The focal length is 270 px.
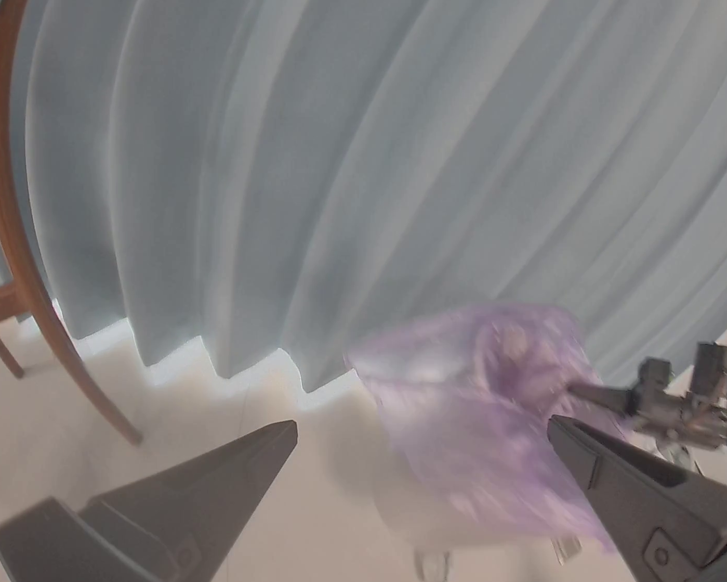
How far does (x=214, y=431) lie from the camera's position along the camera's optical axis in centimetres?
48.0

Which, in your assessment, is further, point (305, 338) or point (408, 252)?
point (305, 338)

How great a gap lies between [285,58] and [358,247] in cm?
24.3

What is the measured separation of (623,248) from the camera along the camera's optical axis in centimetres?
37.2

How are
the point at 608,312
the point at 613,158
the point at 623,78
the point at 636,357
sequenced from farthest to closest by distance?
the point at 636,357 > the point at 608,312 > the point at 613,158 > the point at 623,78

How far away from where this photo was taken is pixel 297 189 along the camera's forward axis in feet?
1.13

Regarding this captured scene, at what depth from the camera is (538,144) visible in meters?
0.32

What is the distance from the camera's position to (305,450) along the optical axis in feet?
1.70

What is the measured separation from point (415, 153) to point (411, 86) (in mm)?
96

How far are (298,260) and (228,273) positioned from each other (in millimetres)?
128

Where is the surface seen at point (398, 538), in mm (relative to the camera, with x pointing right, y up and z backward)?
(47, -501, -425)

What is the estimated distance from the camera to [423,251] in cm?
43.9

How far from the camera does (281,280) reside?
0.46m

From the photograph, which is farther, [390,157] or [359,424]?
[359,424]

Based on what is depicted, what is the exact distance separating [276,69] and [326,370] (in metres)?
0.49

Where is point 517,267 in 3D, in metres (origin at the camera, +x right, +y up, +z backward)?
(0.243, 0.039, -0.382)

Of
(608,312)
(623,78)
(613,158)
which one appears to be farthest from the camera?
(608,312)

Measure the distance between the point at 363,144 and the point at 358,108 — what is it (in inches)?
1.96

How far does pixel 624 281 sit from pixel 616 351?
35.8 centimetres

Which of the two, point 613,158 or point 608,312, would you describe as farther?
point 608,312

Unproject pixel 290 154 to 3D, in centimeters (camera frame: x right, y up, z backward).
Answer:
(-8.9, 15.6, -29.4)

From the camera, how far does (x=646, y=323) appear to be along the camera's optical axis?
55.2 centimetres

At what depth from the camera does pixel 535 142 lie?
321 mm
